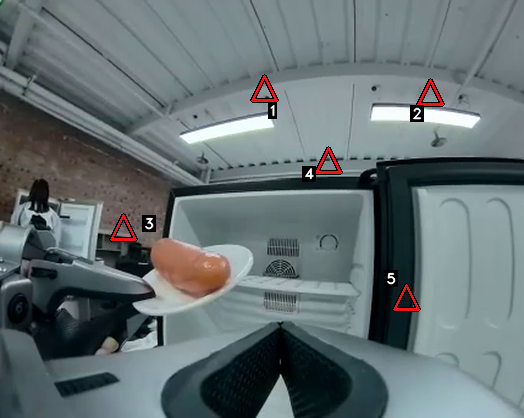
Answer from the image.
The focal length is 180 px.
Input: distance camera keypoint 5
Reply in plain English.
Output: 15 cm.
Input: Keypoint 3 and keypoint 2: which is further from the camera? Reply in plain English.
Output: Keypoint 3 is the farther one.
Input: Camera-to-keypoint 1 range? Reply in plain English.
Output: The depth is 164 cm.
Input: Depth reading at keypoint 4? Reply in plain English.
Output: It's about 316 cm away.
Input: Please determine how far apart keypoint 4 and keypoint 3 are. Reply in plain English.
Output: roughly 355 cm
